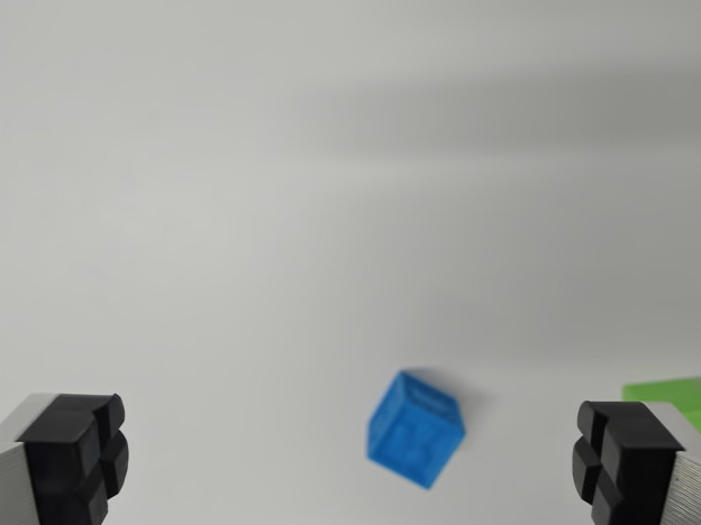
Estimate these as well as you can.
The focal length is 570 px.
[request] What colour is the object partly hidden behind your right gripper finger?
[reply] It is bright green.
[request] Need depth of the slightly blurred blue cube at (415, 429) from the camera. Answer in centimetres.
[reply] 41.5 centimetres
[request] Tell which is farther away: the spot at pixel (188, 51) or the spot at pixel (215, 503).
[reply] The spot at pixel (215, 503)
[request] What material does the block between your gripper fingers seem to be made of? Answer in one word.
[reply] Plastic
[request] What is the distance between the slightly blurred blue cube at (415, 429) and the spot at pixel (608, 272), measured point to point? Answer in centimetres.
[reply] 18.7 centimetres
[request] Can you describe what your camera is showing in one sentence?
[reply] I see a blue block lying on a plain pale grey surface between my two black-tipped gripper fingers, with part of a green object at the right edge.
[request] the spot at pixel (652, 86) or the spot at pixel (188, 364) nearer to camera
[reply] The spot at pixel (652, 86)
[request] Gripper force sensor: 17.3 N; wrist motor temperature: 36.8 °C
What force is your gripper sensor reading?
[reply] My gripper force sensor reads 17.3 N.
